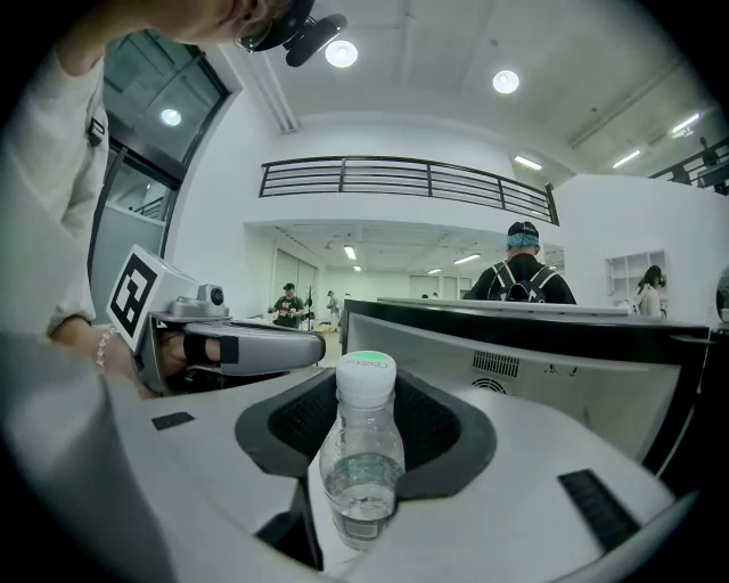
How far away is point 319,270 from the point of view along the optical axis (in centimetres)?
580.4

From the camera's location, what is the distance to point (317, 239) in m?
4.34

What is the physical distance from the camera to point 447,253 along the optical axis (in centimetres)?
427.9

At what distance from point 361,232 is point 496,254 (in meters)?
3.74

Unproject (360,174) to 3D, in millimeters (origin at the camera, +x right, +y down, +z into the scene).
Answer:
(-99, -1938, 2663)

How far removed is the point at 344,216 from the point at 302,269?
12.213 ft

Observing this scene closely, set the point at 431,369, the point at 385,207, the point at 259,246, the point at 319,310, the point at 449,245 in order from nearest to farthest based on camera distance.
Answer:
the point at 431,369
the point at 385,207
the point at 259,246
the point at 449,245
the point at 319,310

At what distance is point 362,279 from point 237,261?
3.85 meters

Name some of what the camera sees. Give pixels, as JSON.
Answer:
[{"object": "clear bottle", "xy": [362, 456]}]

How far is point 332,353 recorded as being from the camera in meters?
4.10

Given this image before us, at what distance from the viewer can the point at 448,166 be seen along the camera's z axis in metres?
2.59

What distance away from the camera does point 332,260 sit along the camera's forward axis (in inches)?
232.80

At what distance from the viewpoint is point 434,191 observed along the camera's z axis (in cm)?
264.0

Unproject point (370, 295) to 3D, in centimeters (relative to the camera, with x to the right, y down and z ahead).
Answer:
(15.1, 26.4, 574.8)

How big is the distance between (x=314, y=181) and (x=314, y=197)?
49.7 centimetres

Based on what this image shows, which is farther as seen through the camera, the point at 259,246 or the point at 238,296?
the point at 259,246

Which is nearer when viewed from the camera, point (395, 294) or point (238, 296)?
point (238, 296)

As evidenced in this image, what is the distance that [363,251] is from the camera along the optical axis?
463.3cm
